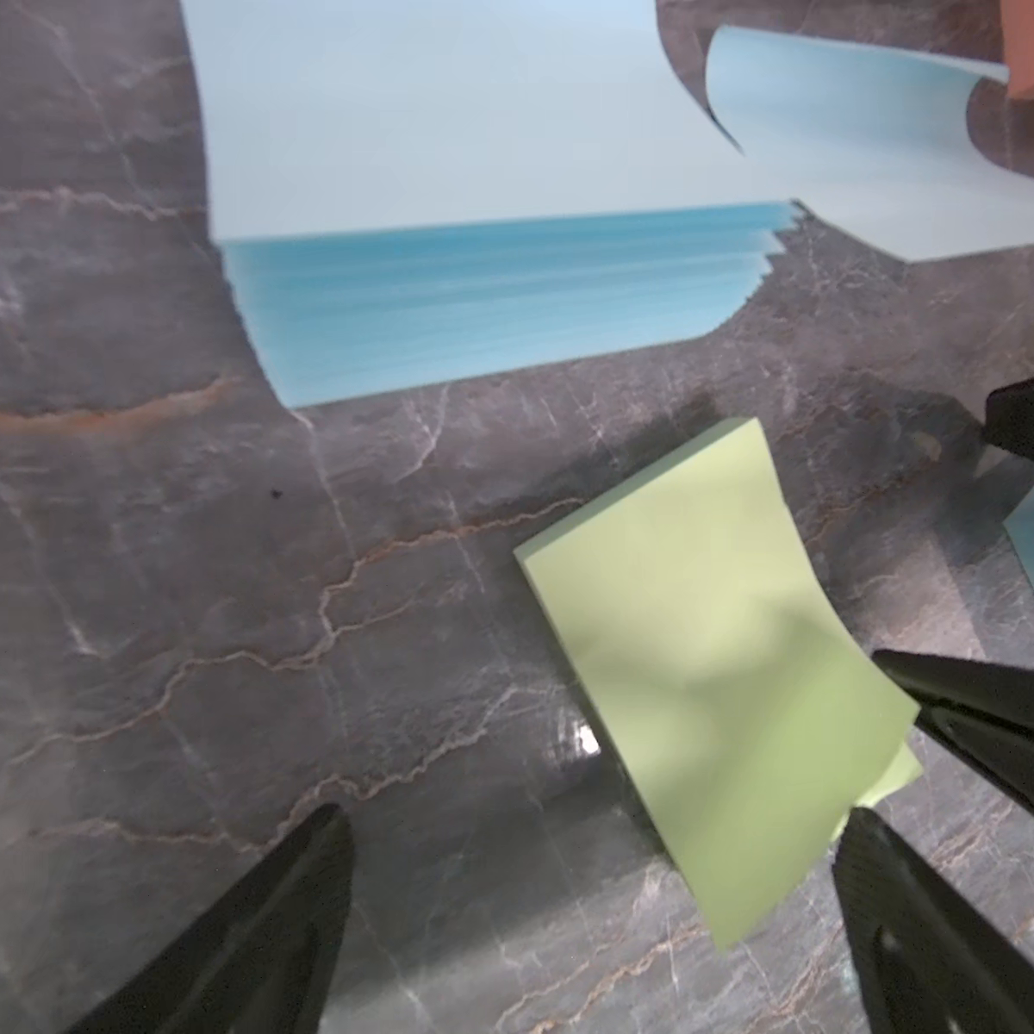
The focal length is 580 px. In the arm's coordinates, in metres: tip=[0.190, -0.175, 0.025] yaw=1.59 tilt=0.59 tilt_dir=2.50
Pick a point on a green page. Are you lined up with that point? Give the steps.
Green page: pixel (754, 719)
Going straight down, the gripper lands at: (553, 792)
Error right in the image ≈ 0.031 m
Error up in the image ≈ 0.015 m
Image right, in the arm's axes = (cos(yaw), sin(yaw)) = (cos(1.59), sin(1.59)) = (-0.019, 1.000)
Image up, in the arm's axes = (-sin(yaw), cos(yaw)) = (-1.000, -0.019)
Move = error right × image right + error up × image up = 0.031 × (-0.019, 1.000) + 0.015 × (-1.000, -0.019) = (-0.016, 0.031) m
Target = tip + move = (0.190, -0.175) + (-0.016, 0.031) = (0.174, -0.144) m
Distance to move = √((-0.016)² + 0.031²) = 0.035 m
Lined up (within 0.02 m)? 0.035 ≥ 0.02, so no
